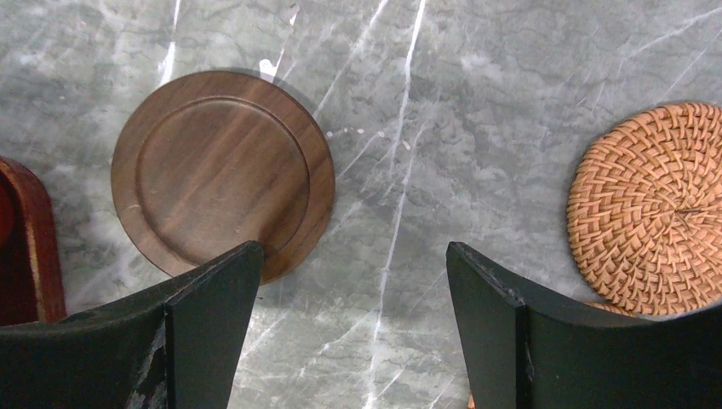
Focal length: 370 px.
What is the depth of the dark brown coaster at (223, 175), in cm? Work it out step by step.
Physical span ≈ 9.0 cm
Opposite edges: (111, 165), (334, 185)
Apparent span = √((334 - 111)² + (185 - 165)²) = 224 px
Distance from the camera = focal length · physical span / apparent span = 370 · 9.0 / 224 = 14.9 cm
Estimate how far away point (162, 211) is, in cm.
15.2
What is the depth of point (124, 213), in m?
0.150
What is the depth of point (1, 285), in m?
0.147
